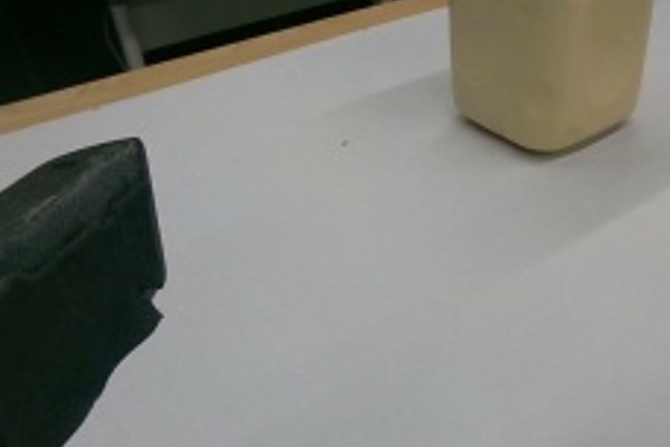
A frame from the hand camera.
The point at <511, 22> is 7 centimeters above the table.
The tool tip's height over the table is 11 centimeters.
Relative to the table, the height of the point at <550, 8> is 8 centimeters.
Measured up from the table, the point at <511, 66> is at 5 centimeters.
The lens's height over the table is 17 centimeters.
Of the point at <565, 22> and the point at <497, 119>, the point at <497, 119> is lower.
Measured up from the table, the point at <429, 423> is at 0 centimeters.
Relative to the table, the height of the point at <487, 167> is 0 centimeters.
